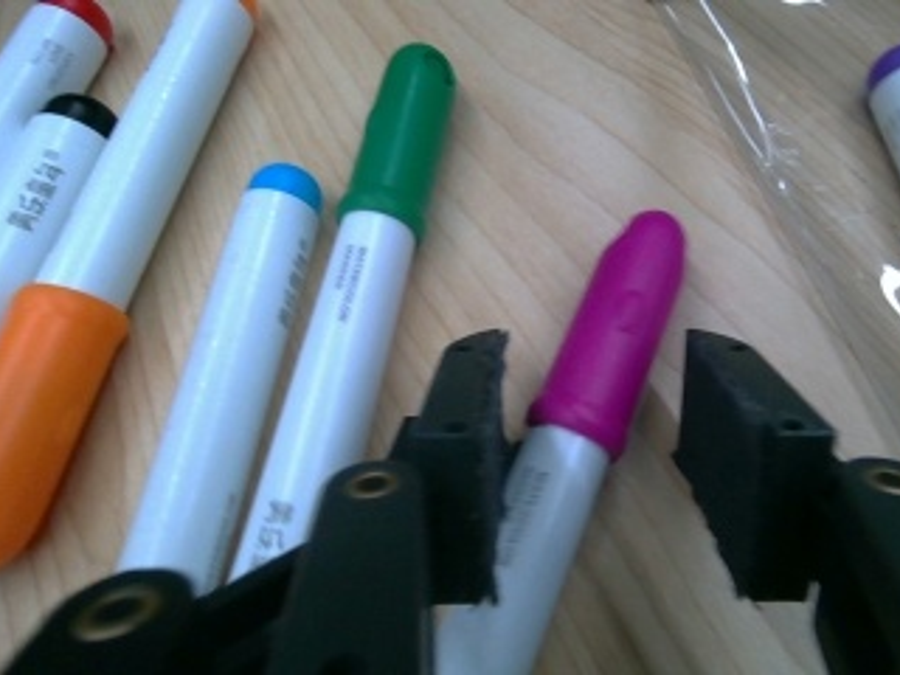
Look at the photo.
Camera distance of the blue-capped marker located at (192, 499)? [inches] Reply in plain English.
The blue-capped marker located at (192, 499) sits 3.7 inches from the camera.
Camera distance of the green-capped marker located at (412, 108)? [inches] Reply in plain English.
The green-capped marker located at (412, 108) sits 4.9 inches from the camera.
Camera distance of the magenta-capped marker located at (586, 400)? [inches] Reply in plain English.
The magenta-capped marker located at (586, 400) sits 4.0 inches from the camera.
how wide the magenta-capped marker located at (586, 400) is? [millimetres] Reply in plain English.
The true width of the magenta-capped marker located at (586, 400) is 15 millimetres.
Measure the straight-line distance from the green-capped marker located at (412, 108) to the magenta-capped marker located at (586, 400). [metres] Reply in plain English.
In the real scene, the green-capped marker located at (412, 108) and the magenta-capped marker located at (586, 400) are separated by 0.070 metres, point to point.
